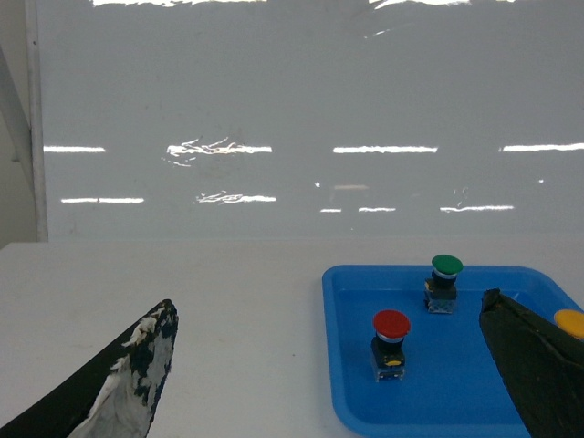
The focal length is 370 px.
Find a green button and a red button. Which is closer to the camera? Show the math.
Green button: at (444, 264), depth ≈ 46.4 cm
Red button: at (392, 324), depth ≈ 37.2 cm
Compare the depths: 37.2 < 46.4
Answer: red button
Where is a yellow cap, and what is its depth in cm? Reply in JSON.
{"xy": [568, 319], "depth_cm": 37.9}
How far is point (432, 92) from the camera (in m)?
0.663
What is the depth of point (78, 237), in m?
0.667
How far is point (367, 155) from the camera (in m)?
0.674
